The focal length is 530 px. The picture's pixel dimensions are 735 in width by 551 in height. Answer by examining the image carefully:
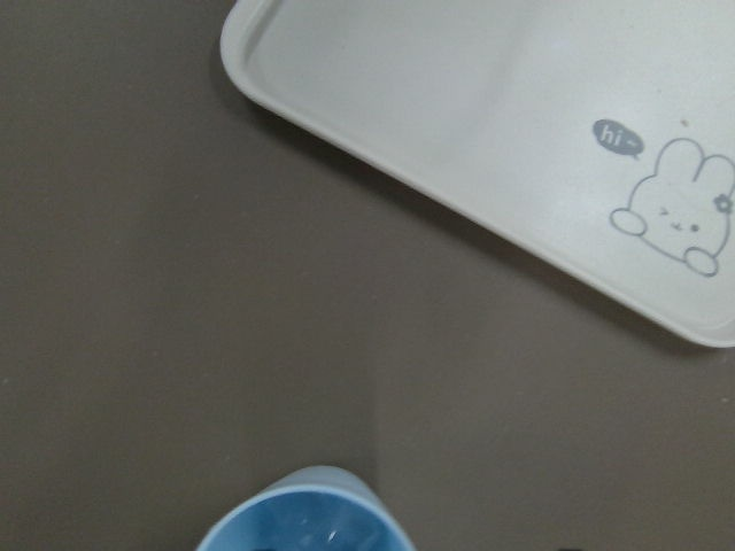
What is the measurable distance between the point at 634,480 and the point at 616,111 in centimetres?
18.4

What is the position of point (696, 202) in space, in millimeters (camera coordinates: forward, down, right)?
(271, -36, 167)

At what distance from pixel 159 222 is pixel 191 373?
0.08 metres

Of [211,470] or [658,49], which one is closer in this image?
[211,470]

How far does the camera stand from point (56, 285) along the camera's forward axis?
25.5 centimetres

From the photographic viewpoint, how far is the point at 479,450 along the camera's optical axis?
0.822 feet

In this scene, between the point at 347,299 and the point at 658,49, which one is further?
the point at 658,49

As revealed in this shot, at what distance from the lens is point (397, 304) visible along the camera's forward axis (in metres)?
0.26

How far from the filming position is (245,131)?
0.885ft

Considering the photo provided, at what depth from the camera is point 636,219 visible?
26.8 centimetres

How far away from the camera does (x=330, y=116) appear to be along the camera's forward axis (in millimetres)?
271

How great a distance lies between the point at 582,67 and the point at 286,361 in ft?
0.71

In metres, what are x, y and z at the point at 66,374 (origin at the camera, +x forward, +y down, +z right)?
(0.249, 0.048, -0.142)

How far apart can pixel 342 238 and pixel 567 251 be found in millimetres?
112

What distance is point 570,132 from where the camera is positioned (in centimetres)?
27.4

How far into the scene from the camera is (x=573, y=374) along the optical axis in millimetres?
257

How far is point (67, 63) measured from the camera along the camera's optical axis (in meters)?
0.27

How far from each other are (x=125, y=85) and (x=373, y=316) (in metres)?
0.17

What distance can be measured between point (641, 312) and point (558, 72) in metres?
0.13

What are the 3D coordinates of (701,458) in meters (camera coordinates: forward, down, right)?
(0.254, 0.089, 0.159)

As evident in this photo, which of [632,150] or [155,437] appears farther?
[632,150]
